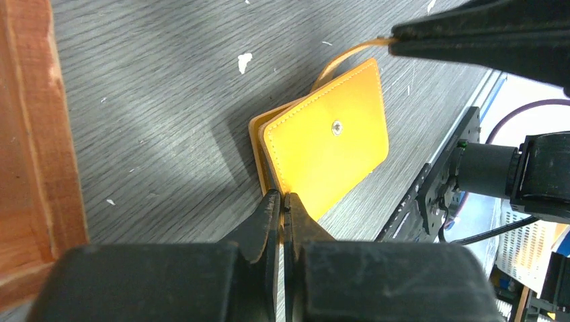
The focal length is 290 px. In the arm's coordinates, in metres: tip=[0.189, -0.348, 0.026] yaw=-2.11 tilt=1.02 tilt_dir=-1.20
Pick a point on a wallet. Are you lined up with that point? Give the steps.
Wallet: pixel (319, 137)
Spot straight below the gripper: (263, 193)
Gap right in the image ≈ 0.021 m
Gap up in the image ≈ 0.030 m
Image right, in the arm's axes = (cos(yaw), sin(yaw)) = (cos(-2.11), sin(-2.11)) = (-0.513, -0.858)
Image up, in the arm's axes = (-sin(yaw), cos(yaw)) = (0.858, -0.513)
Move = gap right × image right + gap up × image up = 0.021 × (-0.513, -0.858) + 0.030 × (0.858, -0.513) = (0.015, -0.033) m
Target = tip + move = (0.189, -0.348) + (0.015, -0.033) = (0.204, -0.381) m
Distance to move = √(0.015² + (-0.033)²) = 0.036 m
Lined up (within 0.02 m)? 0.036 ≥ 0.02, so no
